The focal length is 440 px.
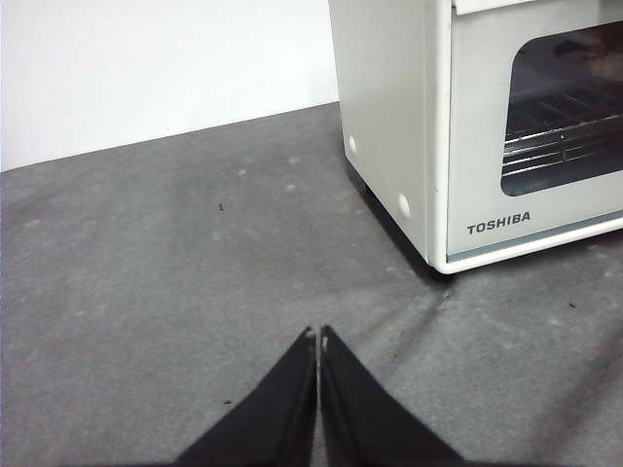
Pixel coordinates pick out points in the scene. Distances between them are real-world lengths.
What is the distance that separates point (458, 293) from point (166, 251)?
257 mm

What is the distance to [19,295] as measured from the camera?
0.380 m

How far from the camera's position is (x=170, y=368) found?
0.933ft

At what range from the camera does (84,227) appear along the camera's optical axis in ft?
1.546

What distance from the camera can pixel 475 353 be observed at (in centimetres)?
26.0

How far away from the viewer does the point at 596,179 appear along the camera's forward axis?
27.3 centimetres

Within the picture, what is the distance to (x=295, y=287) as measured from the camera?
33.6 cm

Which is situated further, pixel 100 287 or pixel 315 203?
pixel 315 203

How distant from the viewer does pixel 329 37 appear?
0.669 meters

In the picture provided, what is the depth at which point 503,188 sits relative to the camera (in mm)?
260

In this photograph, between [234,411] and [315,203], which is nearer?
[234,411]

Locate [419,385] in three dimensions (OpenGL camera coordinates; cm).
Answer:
(5.6, -8.5, -24.7)

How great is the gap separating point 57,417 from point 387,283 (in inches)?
8.92

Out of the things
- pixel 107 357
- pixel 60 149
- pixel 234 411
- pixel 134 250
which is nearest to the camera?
pixel 234 411

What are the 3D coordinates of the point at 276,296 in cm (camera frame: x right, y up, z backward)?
(-3.1, -4.7, -33.0)

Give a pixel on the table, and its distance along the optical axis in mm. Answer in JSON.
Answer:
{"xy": [176, 293], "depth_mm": 350}

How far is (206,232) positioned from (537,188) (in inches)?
11.34

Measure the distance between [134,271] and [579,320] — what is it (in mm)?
338
